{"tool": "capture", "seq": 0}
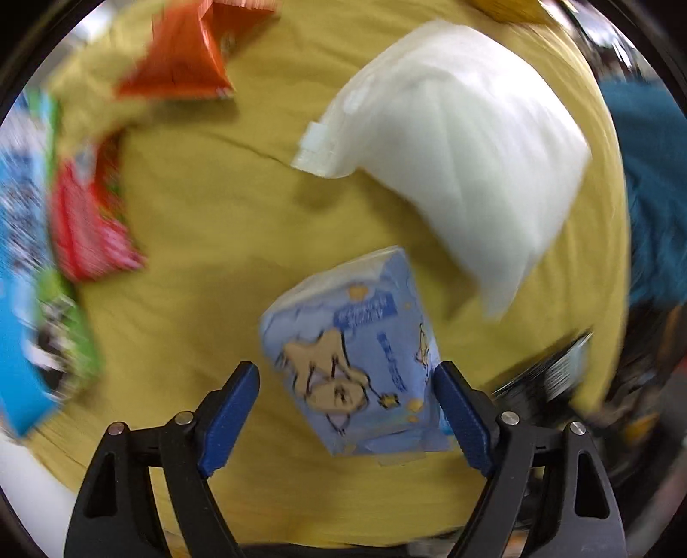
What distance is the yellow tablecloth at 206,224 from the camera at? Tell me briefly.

About 11.6 cm.

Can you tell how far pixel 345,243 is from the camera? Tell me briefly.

Close to 12.0 cm.

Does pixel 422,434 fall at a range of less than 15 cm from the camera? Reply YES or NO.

YES

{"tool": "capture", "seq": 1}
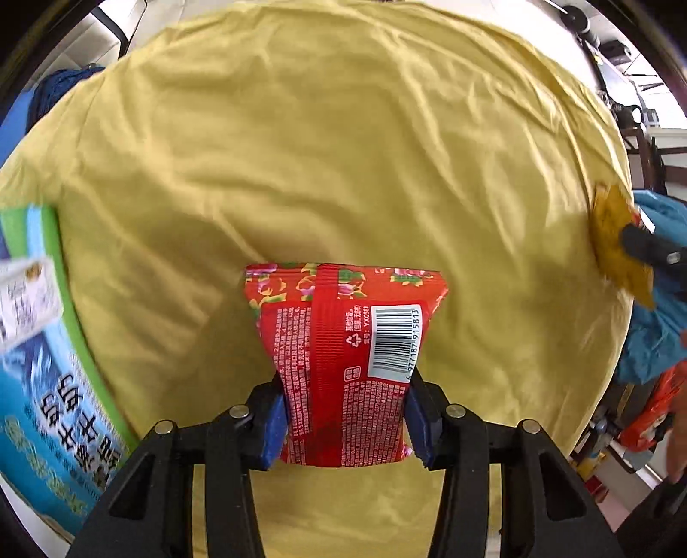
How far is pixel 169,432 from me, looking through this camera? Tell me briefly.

5.9 cm from the camera.

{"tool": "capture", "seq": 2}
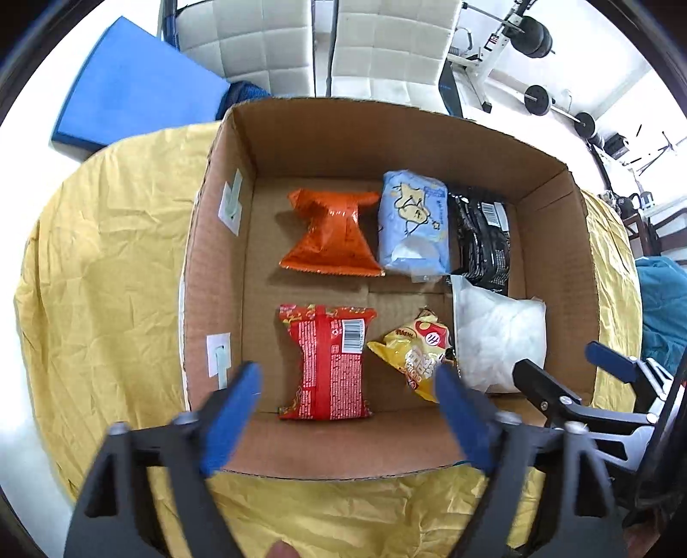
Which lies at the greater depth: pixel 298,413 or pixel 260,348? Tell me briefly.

My answer is pixel 260,348.

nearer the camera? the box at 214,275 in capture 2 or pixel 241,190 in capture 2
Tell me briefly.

Closer: the box at 214,275 in capture 2

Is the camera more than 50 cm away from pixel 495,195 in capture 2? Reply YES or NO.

NO

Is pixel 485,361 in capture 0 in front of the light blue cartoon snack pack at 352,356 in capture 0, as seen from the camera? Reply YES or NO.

NO

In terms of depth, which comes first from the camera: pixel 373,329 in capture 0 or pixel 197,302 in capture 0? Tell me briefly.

That would be pixel 373,329 in capture 0.

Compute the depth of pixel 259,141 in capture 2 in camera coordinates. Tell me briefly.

About 18.8 cm.

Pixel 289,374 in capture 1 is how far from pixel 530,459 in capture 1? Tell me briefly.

Roughly 8.1 cm in a straight line.

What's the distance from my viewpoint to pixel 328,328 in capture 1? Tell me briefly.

Around 8.3 cm.

